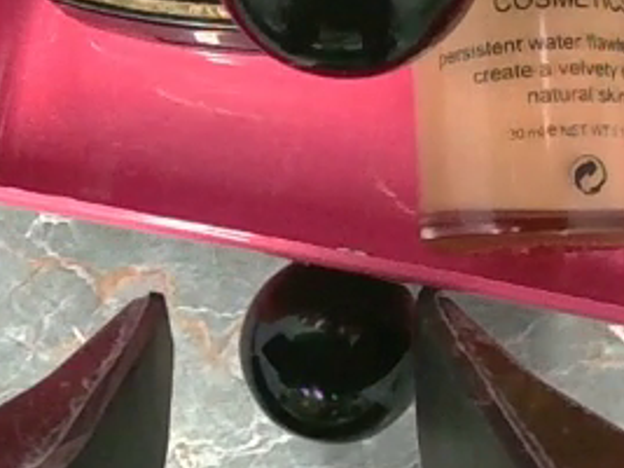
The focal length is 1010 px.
estimated depth of the point at (615, 120) (millimeters): 143
estimated depth of the point at (17, 363) (millimeters): 210
estimated depth of the point at (312, 291) (millimeters): 154
estimated depth of the point at (578, 427) (millimeters): 95
estimated depth of the point at (64, 424) (millimeters): 95
